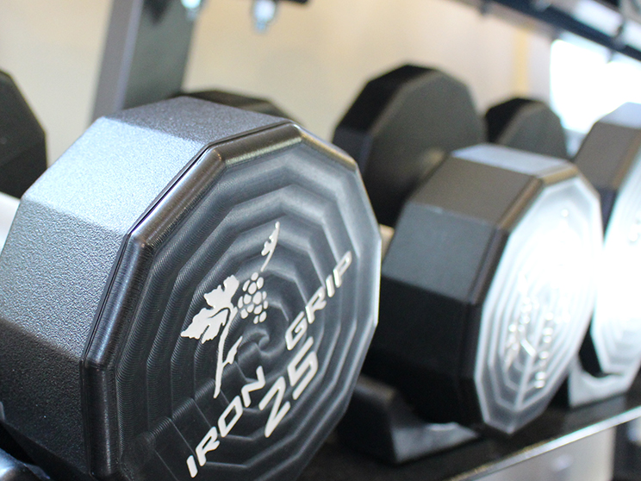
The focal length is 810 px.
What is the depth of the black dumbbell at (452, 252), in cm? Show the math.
Edges: (438, 69), (438, 423)
Real size ≈ 23.4 cm
Apparent size = 423 - 69 = 354 px
Depth = focal length · real size / apparent size = 810 · 23.4 / 354 = 53.5 cm
